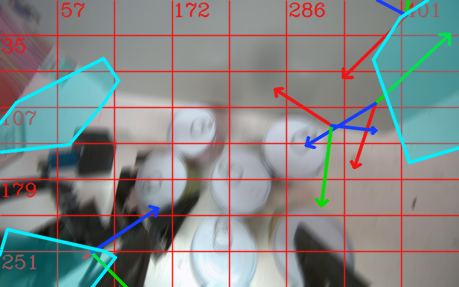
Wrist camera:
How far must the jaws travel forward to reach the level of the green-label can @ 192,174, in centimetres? 12.8 centimetres.
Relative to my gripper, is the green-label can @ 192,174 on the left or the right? Left.
